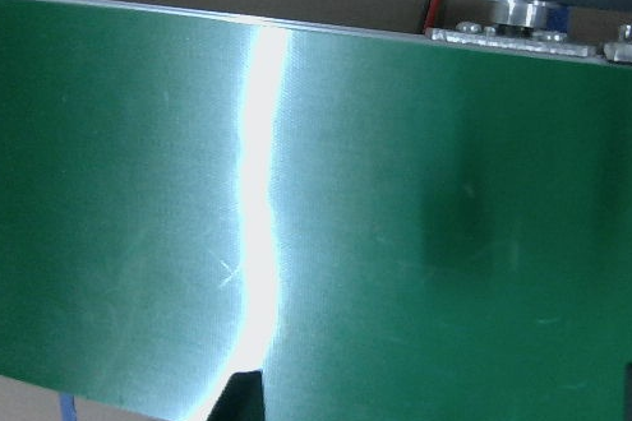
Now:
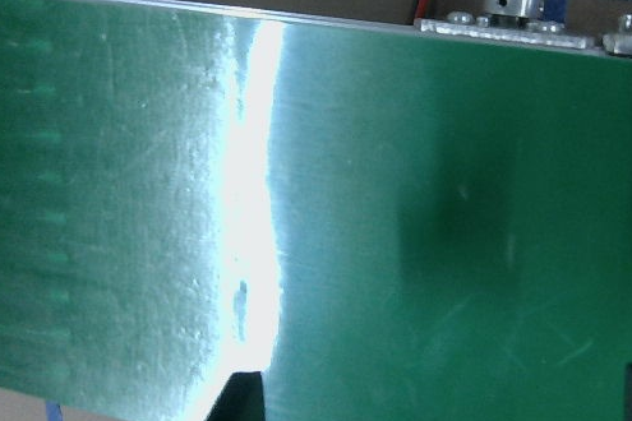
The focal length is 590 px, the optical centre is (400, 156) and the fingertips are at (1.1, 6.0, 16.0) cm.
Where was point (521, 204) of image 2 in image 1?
[526, 203]
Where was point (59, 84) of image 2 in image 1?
[80, 87]
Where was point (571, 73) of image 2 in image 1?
[574, 79]
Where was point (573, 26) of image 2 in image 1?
[576, 35]
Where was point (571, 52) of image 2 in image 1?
[574, 60]
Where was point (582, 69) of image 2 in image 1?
[584, 76]
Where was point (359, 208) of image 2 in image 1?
[368, 206]
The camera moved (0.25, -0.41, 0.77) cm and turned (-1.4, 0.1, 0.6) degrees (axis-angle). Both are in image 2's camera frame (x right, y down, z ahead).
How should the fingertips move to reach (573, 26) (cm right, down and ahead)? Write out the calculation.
In image 1: (576, 35)
Lens distortion: small
Corrected for the turn = (576, 35) rotated by (1.4, -0.1, -0.6) degrees = (574, 18)
Disparity in y = 18 - 26 = -8 px, too small to triangulate
Depth ~ 22.3 cm
Right of the camera = (x - centre x) * depth / focal length = (573 - 400) * 22.3 / 590 = 6.5 cm
Down from the camera = (y - centre y) * depth / focal length = (26 - 156) * 22.3 / 590 = -4.9 cm
Offset = (right, down, depth) - fingertips = (6.5, -4.9, 22.3) - (1.1, 6.0, 16.0) = (5.4, -10.9, 6.3) cm
Would the fingertips close on that exact spot? no
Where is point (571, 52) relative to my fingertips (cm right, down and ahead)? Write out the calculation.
In image 1: (574, 60)
Lens distortion: small
Corrected for the turn = (574, 60) rotated by (1.4, -0.1, -0.6) degrees = (573, 43)
Disparity in y = 43 - 52 = -9 px, too small to triangulate
Depth ~ 15.6 cm
Right of the camera = (x - centre x) * depth / focal length = (571 - 400) * 15.6 / 590 = 4.5 cm
Down from the camera = (y - centre y) * depth / focal length = (52 - 156) * 15.6 / 590 = -2.7 cm
Offset = (right, down, depth) - fingertips = (4.5, -2.7, 15.6) - (1.1, 6.0, 16.0) = (3.4, -8.7, -0.4) cm
Would the fingertips close on that exact spot? no
